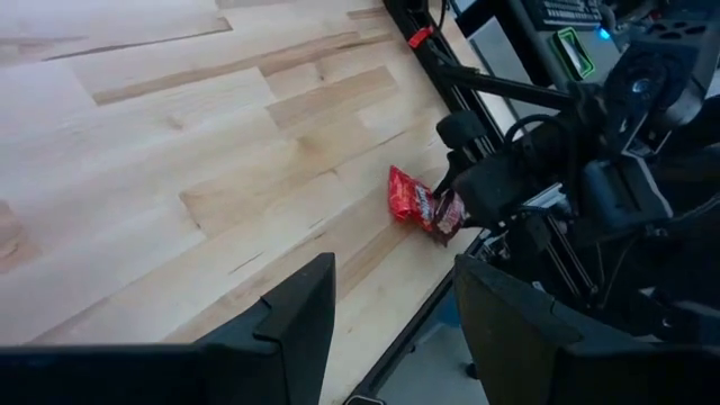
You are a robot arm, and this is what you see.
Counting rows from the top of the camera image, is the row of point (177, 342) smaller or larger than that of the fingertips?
The row number is larger for point (177, 342).

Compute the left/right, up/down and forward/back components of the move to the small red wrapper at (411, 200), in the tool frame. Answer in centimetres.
Move the gripper 4.6 centimeters right, 8.8 centimeters down and 31.7 centimeters forward.

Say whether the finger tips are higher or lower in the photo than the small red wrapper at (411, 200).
In the photo, the finger tips appear lower than the small red wrapper at (411, 200).

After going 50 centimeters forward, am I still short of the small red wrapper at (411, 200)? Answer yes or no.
No.

